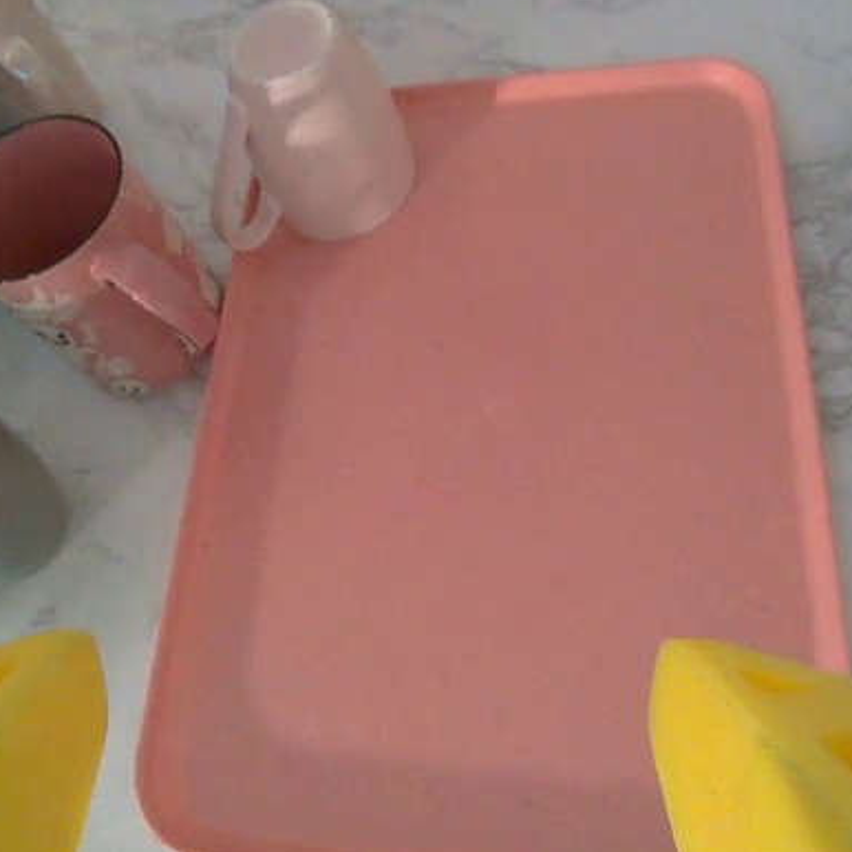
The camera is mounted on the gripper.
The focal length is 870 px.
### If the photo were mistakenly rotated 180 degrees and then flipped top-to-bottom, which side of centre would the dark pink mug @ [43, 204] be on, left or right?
right

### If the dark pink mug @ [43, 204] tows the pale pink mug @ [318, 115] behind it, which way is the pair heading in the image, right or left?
left

